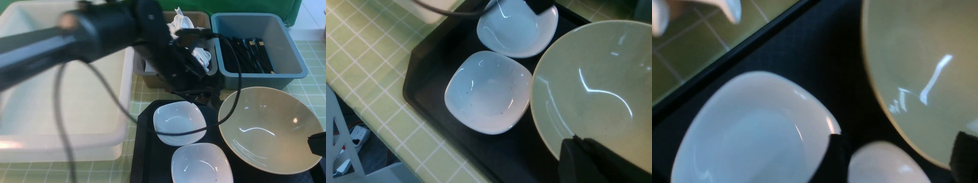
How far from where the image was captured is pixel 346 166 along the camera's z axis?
0.55 meters

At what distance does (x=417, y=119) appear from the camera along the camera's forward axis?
39.0 cm

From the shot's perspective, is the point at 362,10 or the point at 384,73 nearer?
the point at 384,73

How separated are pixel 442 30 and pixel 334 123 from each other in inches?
12.33

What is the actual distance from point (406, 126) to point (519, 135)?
0.619 ft

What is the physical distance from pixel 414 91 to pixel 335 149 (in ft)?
0.80

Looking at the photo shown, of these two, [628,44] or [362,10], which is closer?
[628,44]

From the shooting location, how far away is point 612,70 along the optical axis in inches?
13.37

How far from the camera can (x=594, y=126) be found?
1.139 feet

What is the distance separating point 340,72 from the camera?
442 mm

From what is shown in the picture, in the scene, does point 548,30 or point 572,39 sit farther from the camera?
point 548,30

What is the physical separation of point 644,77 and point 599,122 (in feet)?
0.28

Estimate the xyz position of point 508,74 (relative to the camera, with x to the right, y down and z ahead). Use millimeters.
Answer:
(25, -34, 375)

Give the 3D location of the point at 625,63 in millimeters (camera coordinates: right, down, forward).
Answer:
(186, -45, 328)

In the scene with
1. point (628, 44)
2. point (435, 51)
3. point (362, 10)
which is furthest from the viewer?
point (362, 10)

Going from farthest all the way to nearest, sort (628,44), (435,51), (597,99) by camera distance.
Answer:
(435,51)
(597,99)
(628,44)

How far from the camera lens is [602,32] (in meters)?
0.32

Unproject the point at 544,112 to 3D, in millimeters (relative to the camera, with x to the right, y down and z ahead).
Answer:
(70, 23, 318)

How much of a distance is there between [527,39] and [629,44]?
0.16m

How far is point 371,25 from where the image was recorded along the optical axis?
0.47 meters

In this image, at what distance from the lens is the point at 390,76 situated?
42.5 cm

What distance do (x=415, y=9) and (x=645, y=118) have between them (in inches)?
17.52

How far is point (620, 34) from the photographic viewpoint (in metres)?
0.31
